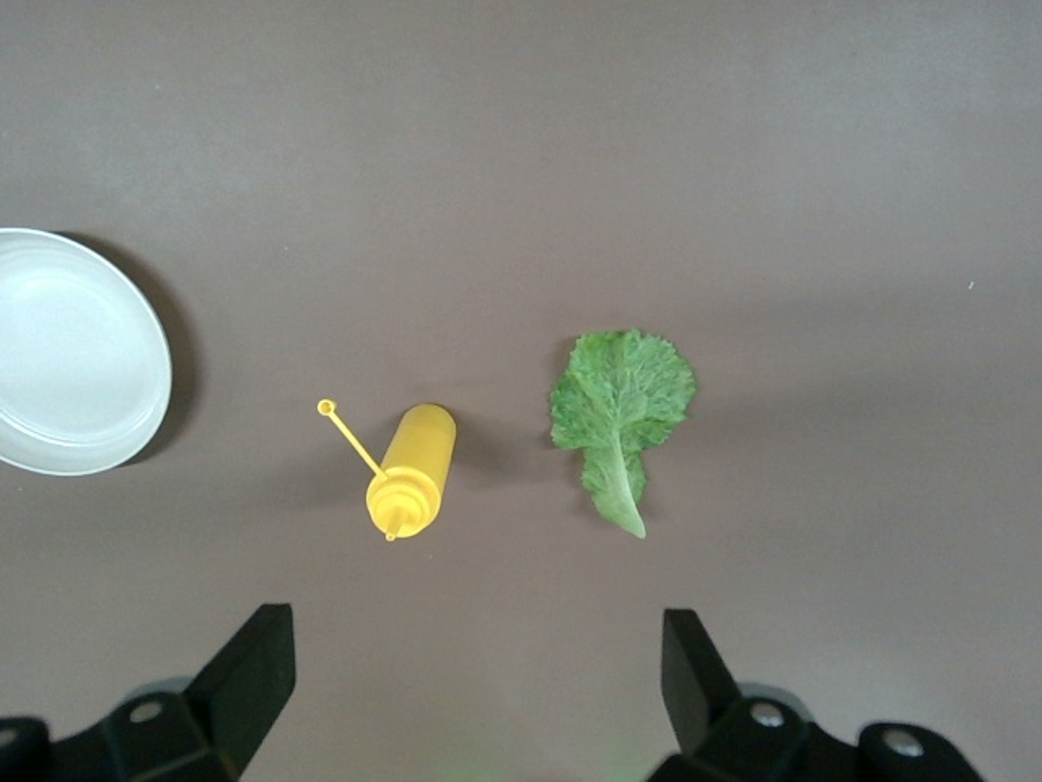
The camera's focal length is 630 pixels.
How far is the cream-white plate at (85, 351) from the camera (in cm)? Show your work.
Actual span ≈ 18.6 cm
Edge pixels: (86, 248), (86, 473)
Apparent span = 473 - 248 = 225 px
Depth = focal length · actual span / apparent span = 630 · 18.6 / 225 = 52.1 cm
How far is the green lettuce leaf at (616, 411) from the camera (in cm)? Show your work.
Actual span ≈ 13.7 cm
Edge pixels: (589, 490), (643, 335)
Apparent span = √((643 - 589)² + (490 - 335)²) = 164 px
Depth = focal length · actual span / apparent span = 630 · 13.7 / 164 = 52.6 cm
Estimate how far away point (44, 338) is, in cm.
50.3
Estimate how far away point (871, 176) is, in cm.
48.7
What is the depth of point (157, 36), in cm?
44.9
